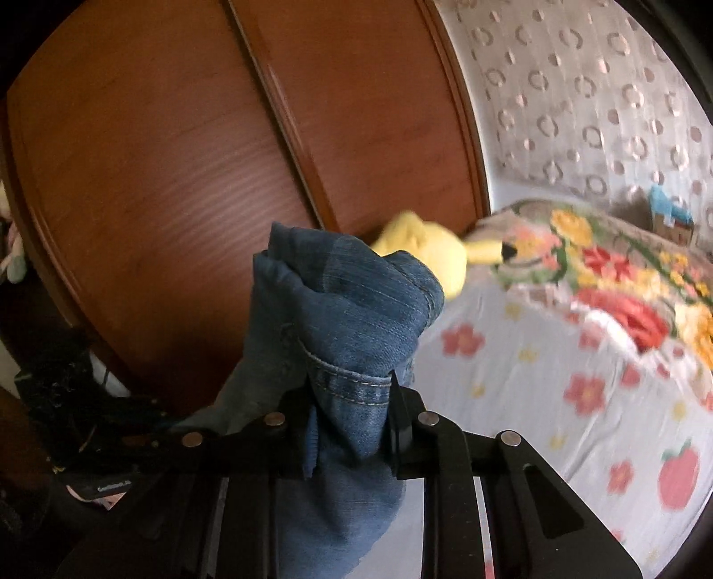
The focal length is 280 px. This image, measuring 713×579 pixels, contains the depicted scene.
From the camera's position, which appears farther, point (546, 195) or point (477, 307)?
point (546, 195)

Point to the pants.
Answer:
[348,312]

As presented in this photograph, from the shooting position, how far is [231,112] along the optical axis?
503 mm

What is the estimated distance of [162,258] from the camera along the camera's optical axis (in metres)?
0.546

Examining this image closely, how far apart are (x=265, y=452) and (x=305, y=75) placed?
2.466ft

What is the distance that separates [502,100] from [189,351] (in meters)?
2.138

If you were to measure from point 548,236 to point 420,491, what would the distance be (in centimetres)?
96.2

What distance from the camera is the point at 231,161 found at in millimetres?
555

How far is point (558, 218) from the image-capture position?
826 mm

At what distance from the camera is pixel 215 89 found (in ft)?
1.497

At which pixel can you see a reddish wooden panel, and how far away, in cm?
(178, 156), 48.4 cm

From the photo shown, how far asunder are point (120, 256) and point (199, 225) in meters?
0.223

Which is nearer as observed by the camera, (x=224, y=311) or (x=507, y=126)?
(x=224, y=311)

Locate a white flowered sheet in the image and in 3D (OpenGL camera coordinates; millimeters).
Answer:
(557,379), at (218, -88, -216)

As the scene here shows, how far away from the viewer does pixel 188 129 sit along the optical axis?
0.469 meters

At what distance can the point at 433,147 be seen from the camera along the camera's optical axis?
31.69 inches

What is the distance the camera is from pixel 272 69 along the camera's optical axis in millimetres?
467

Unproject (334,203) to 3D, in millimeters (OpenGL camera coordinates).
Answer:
(-39, 242, -695)

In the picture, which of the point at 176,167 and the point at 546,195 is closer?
the point at 176,167

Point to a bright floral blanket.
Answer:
[615,285]

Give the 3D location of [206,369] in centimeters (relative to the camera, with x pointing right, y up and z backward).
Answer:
(-41.2, -21.3, -69.4)
